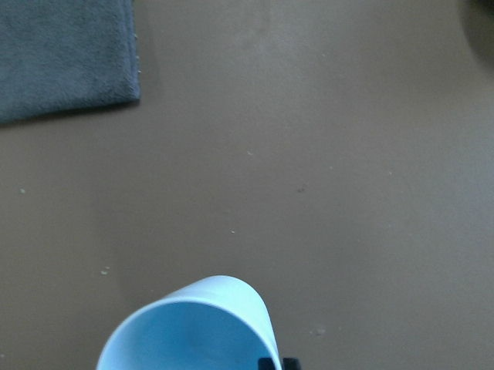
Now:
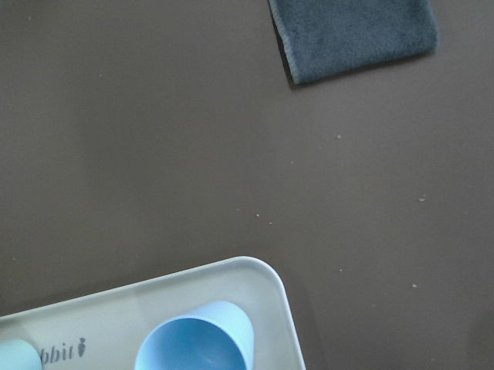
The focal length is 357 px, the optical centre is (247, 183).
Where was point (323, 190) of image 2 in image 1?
[46, 234]
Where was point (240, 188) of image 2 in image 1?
out of view
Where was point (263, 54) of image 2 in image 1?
out of view
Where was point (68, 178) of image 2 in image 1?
out of view
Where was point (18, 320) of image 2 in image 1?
out of view
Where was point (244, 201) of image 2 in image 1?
out of view
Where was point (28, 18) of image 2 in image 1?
out of view
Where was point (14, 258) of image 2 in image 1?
out of view
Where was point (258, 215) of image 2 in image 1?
out of view
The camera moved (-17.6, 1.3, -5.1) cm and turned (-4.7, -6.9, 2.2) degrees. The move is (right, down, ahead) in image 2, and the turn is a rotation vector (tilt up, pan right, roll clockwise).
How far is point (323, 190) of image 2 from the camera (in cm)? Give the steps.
Same point in image 1: (46, 234)
Lens distortion: small
With the camera's turn undone = (46, 234) rotated by (4.7, 6.9, -2.2) degrees = (102, 209)
Shift in x = 102 - 323 = -221 px
Pixels from centre = 102 - 247 = -145 px
Depth = (focal length · move right - pixels from centre · move ahead) / shift = (357 · (-17.6) - (-145) · (-5.1)) / (-221) = (-6283.2 - 739.5) / (-221) = -7022.7 / (-221) = 31.8 cm
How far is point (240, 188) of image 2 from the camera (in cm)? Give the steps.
Same point in image 1: out of view, so can't triangulate
Depth ≈ 33.1 cm
